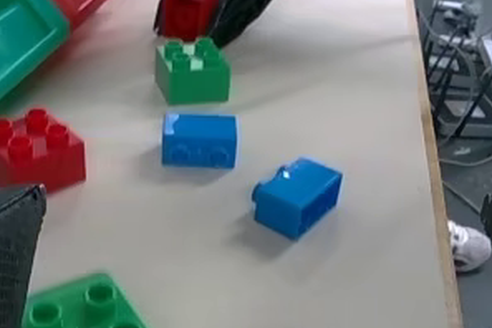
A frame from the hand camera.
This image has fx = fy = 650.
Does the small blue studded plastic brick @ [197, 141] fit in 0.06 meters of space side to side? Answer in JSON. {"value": true}
